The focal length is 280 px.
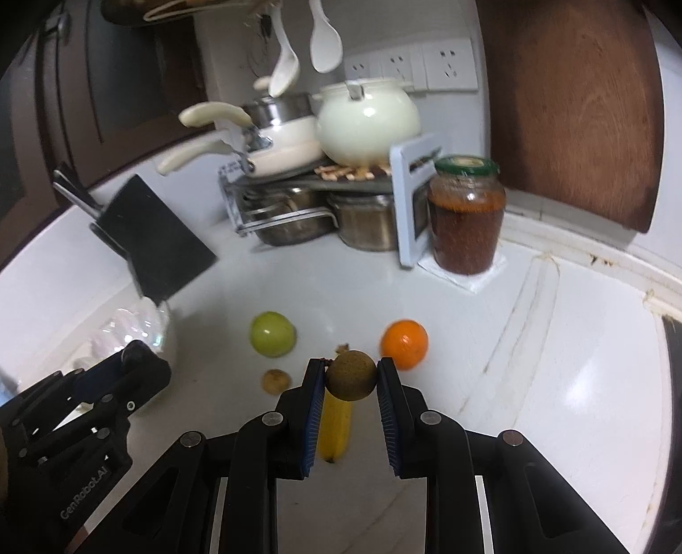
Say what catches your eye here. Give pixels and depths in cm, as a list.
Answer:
- banana [334, 427]: 18.8 cm
- small brown longan [351, 374]: 10.5 cm
- green apple [272, 333]: 26.8 cm

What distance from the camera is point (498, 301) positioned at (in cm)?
29.3

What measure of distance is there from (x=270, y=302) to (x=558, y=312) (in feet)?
1.249

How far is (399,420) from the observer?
0.075 metres

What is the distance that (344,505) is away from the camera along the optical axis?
0.493 ft

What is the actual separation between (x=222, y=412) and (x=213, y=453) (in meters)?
0.213

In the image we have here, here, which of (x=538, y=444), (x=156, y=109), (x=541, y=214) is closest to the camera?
(x=538, y=444)

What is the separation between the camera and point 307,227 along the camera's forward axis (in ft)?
1.573

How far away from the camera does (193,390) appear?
26.3 cm

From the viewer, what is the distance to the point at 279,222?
17.21 inches

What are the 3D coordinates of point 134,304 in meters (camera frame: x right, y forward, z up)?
(-0.438, 0.458, -0.051)

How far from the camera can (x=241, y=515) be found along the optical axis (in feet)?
0.130

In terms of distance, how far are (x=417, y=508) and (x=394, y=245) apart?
35.4cm

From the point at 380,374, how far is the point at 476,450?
0.051 metres

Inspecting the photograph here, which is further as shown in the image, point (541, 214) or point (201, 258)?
point (201, 258)

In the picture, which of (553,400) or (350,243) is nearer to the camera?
(553,400)

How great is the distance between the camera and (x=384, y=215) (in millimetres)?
384

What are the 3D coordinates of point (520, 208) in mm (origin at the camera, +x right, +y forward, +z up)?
(289, 369, 116)
